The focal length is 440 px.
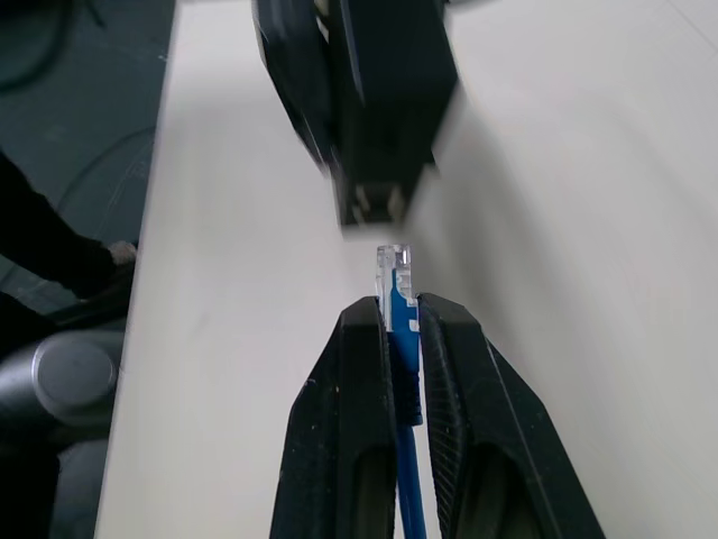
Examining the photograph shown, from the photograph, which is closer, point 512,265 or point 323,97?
point 323,97

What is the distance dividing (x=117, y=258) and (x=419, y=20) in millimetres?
1203

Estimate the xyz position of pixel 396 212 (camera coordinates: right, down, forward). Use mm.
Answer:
(13, -16, 129)

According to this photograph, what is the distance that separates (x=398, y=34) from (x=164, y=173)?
248 millimetres

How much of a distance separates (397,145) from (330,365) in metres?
0.053

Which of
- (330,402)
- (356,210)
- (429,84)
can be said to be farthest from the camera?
(356,210)

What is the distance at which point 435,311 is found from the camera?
0.274 ft

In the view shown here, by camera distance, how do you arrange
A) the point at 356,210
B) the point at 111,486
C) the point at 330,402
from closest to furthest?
the point at 330,402 → the point at 356,210 → the point at 111,486

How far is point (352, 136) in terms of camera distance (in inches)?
3.82

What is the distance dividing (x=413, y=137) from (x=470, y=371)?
0.054m

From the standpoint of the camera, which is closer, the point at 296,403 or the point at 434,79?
the point at 296,403

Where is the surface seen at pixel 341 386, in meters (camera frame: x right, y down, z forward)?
(-0.002, 0.017, 0.066)

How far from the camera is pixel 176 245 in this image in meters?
0.267

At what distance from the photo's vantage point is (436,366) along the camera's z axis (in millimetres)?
73

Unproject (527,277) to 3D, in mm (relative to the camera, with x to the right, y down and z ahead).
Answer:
(87, 4, 219)

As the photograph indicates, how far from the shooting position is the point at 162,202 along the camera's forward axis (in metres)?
0.286

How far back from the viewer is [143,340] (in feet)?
0.780

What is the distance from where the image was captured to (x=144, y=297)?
0.252 metres

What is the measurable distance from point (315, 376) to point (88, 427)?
0.390m

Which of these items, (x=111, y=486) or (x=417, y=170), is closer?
(x=417, y=170)

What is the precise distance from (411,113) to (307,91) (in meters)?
0.030

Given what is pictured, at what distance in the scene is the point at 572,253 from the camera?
0.728 feet

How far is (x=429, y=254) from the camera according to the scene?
0.233 m
